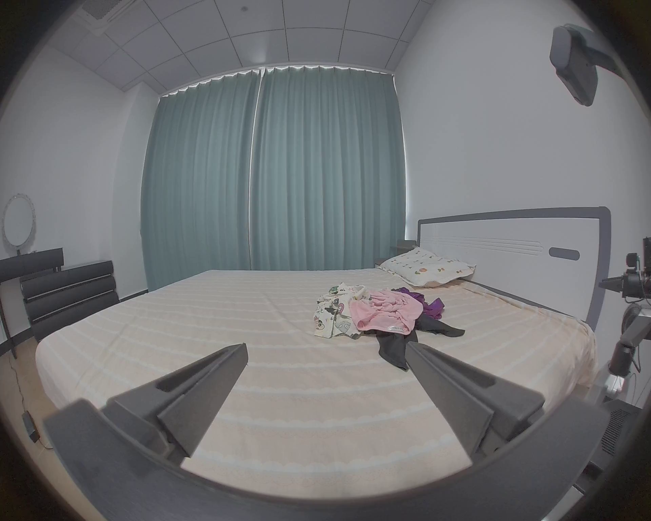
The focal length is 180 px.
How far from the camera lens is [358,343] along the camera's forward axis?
468 mm

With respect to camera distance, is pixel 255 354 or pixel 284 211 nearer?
pixel 255 354

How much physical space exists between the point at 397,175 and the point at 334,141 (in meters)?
0.797

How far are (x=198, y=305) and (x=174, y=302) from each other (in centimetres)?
16.0

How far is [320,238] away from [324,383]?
1593 millimetres

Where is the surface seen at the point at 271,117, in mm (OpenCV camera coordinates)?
(-600, -1600, 1590)

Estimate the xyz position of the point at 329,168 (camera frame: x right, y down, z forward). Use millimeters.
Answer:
(47, -967, 1734)

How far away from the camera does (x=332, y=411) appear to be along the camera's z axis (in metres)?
0.251

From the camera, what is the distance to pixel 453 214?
1.093m

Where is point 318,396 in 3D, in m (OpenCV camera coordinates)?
(-0.012, 0.261, 0.286)

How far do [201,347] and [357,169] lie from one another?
1955 millimetres

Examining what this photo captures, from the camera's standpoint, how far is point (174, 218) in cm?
169.4

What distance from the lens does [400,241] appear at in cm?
187.1

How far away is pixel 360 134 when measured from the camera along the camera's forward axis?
1689 mm

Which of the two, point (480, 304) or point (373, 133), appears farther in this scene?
point (373, 133)

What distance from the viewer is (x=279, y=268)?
1858 mm

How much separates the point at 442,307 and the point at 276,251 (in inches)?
62.90

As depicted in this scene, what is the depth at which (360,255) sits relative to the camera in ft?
6.229

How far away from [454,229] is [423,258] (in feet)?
1.037

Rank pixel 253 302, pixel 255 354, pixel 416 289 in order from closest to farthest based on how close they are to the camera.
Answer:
1. pixel 255 354
2. pixel 253 302
3. pixel 416 289

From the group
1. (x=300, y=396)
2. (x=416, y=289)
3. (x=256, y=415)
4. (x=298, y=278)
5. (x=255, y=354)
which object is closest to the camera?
(x=256, y=415)

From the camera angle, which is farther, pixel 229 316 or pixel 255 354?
pixel 229 316

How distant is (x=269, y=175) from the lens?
5.590ft
